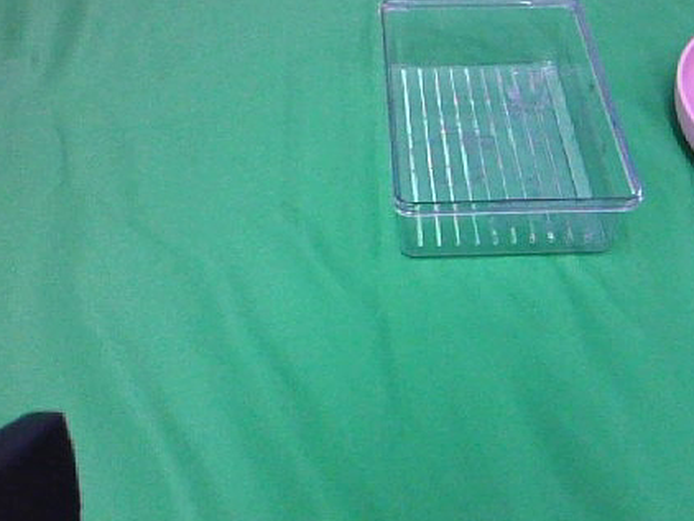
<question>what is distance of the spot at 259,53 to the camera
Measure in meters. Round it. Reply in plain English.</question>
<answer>0.58 metres from the camera.</answer>
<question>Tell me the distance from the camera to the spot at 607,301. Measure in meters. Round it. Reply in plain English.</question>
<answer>Roughly 0.44 metres from the viewpoint.</answer>
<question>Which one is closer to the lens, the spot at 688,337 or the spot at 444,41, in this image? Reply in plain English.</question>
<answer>I'd say the spot at 688,337.</answer>
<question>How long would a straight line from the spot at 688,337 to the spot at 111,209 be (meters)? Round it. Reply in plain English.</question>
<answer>Estimated: 0.33 metres.</answer>
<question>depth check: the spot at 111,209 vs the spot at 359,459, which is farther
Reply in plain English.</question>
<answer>The spot at 111,209, I'd say.</answer>
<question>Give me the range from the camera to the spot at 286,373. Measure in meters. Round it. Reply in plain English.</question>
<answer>The camera is 0.41 metres from the spot at 286,373.</answer>
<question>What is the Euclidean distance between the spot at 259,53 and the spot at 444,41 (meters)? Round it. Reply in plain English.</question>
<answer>About 0.13 metres.</answer>
